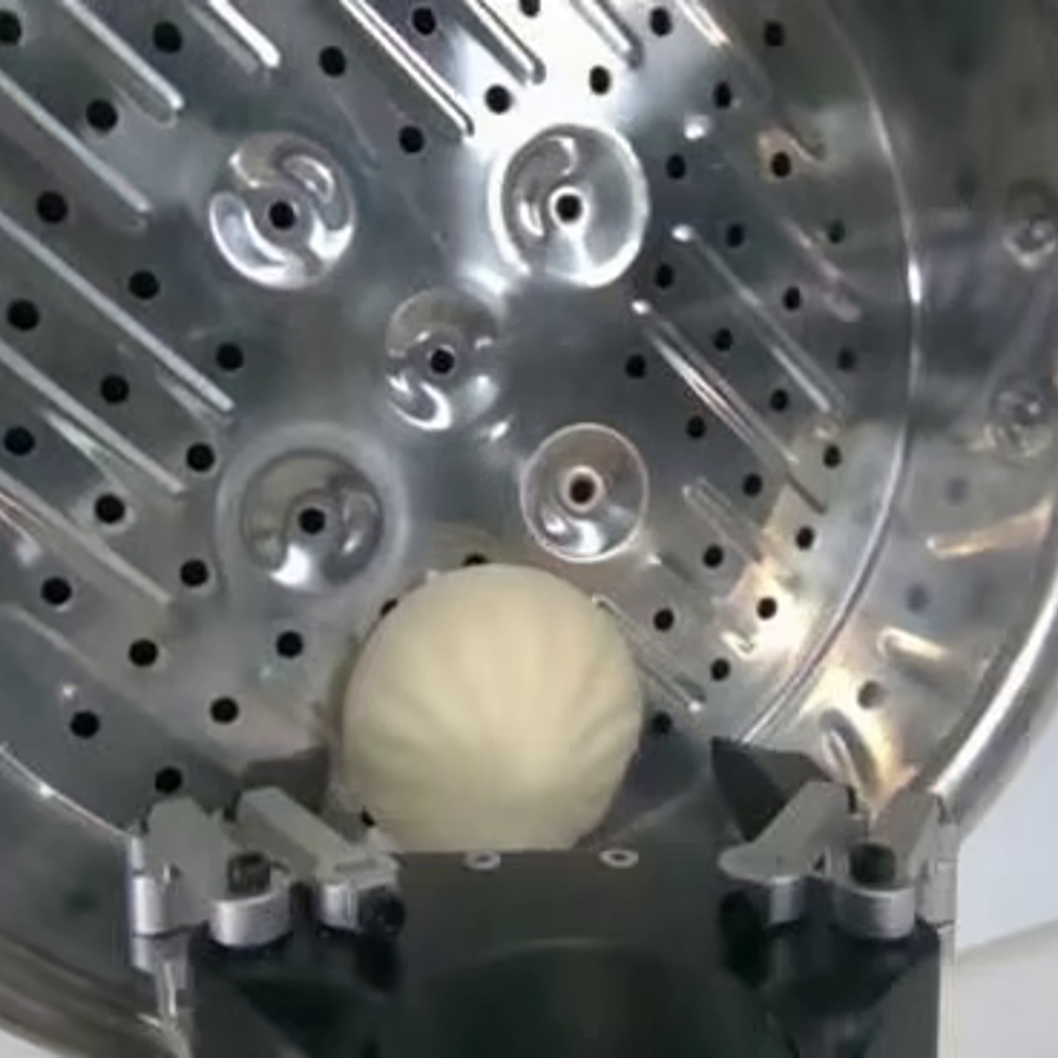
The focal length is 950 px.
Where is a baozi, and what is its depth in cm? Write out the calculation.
Position in the image: (493, 705)
Opposite edges: (340, 707), (642, 707)
Span in pixels = 642 - 340 = 302 px
Actual span ≈ 7.9 cm
Depth = focal length × actual span / span in pixels = 950 × 7.9 / 302 = 24.9 cm
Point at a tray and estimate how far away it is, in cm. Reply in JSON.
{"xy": [424, 346], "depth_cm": 23.5}
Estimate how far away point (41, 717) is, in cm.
22.7
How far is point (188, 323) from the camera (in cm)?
22.0
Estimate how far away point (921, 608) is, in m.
0.26
